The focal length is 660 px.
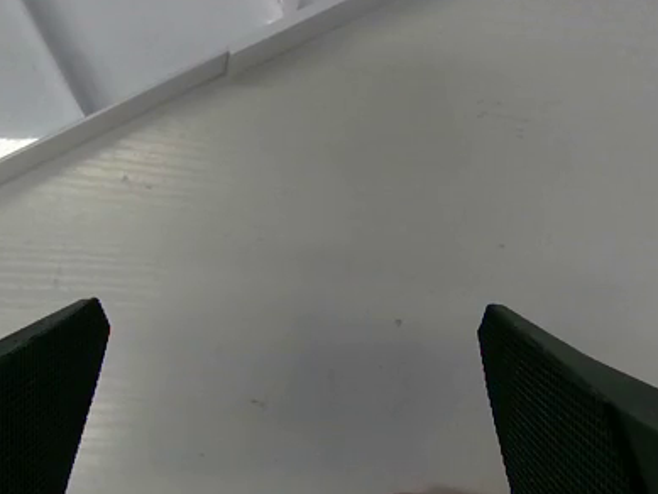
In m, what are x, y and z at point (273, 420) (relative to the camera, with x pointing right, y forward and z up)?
(-0.026, 0.311, -0.081)

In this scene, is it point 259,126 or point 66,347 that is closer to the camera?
point 66,347

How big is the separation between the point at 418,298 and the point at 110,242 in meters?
0.146

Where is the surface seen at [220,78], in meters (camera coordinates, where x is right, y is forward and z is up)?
(-0.050, 0.301, 0.077)

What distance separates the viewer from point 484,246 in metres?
0.326

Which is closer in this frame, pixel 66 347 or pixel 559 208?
pixel 66 347

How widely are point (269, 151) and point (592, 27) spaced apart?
6.90 inches

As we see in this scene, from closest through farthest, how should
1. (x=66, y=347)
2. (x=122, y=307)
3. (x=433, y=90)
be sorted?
1. (x=66, y=347)
2. (x=122, y=307)
3. (x=433, y=90)

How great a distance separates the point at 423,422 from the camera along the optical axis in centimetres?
32.4

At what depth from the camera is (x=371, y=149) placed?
0.314m

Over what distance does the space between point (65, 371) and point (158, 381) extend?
0.181 metres

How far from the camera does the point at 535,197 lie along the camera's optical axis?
0.330 metres

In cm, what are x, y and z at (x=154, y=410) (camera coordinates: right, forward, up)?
(-8.0, 30.2, -7.4)

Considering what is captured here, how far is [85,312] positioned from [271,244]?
171 millimetres

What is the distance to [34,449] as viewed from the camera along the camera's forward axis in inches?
4.47

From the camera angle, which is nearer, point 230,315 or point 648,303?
point 230,315

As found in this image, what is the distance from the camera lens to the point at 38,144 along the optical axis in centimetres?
25.6

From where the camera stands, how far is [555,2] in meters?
0.328

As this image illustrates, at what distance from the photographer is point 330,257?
0.313 m

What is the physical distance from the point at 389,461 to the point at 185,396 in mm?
103

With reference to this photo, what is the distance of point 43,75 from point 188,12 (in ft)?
0.229

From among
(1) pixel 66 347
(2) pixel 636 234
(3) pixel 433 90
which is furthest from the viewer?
(2) pixel 636 234

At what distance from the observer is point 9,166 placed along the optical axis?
0.266 m
